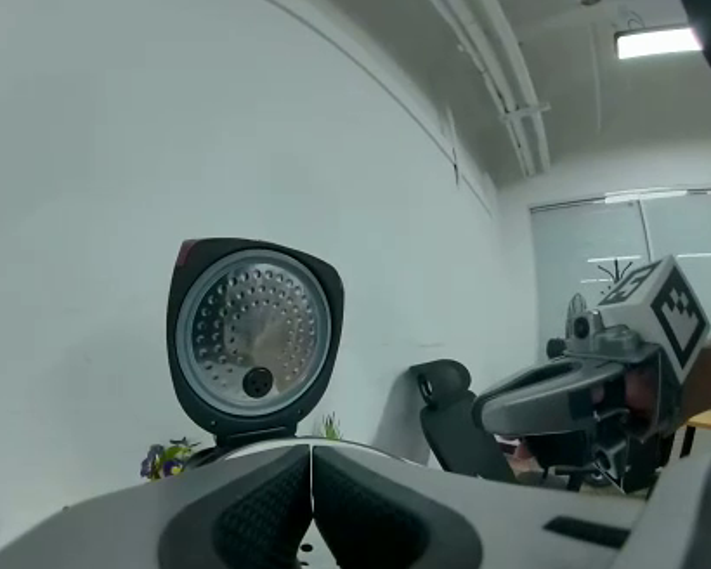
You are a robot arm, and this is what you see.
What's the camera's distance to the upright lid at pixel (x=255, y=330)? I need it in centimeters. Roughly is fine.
33 cm.

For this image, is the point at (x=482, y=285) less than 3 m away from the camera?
Yes.

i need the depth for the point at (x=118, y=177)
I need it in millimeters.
317 mm.

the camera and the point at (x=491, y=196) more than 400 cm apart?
No.

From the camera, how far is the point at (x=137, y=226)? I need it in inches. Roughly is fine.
13 in.

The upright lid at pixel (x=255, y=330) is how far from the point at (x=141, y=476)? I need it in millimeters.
336 mm.

